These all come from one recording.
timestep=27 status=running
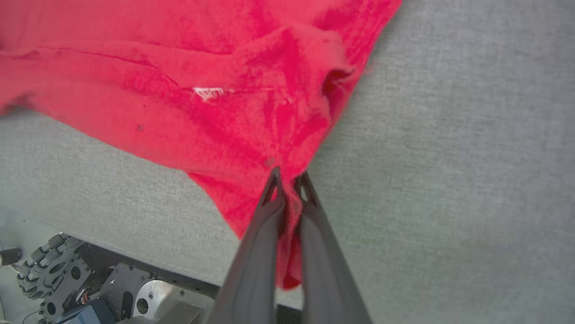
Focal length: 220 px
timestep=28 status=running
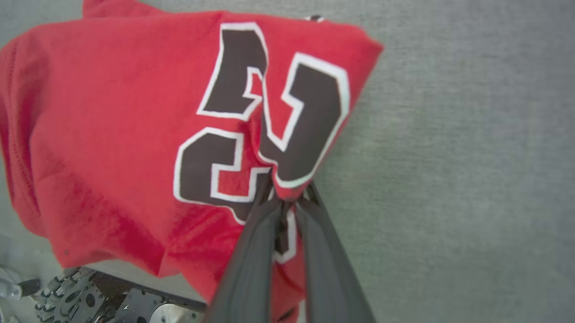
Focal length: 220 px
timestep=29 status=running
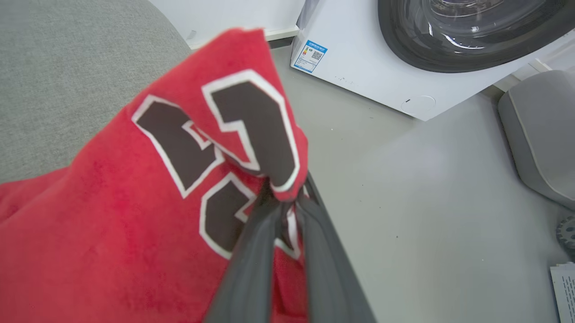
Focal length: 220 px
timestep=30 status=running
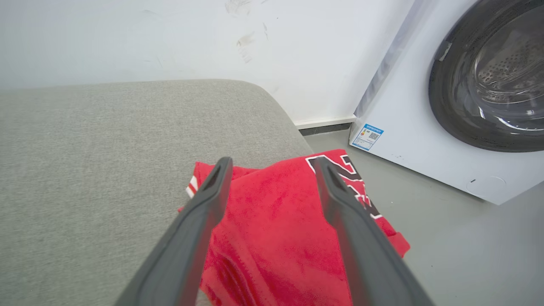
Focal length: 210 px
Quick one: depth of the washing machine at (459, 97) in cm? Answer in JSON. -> {"value_cm": 56.6}
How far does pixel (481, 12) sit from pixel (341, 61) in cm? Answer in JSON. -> {"value_cm": 34.1}
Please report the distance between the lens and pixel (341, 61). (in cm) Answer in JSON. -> {"value_cm": 64.9}
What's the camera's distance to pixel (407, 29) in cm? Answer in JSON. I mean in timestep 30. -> {"value_cm": 60.1}
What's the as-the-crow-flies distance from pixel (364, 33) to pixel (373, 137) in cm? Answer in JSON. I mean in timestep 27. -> {"value_cm": 5.4}
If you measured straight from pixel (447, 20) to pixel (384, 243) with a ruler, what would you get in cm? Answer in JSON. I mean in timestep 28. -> {"value_cm": 12.4}
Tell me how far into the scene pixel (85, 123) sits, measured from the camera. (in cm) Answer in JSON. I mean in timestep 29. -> {"value_cm": 15.7}
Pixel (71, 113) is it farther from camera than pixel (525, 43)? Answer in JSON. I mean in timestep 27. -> {"value": true}
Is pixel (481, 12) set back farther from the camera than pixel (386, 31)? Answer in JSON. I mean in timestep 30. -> {"value": false}
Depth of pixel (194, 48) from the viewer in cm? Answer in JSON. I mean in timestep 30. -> {"value_cm": 47.2}
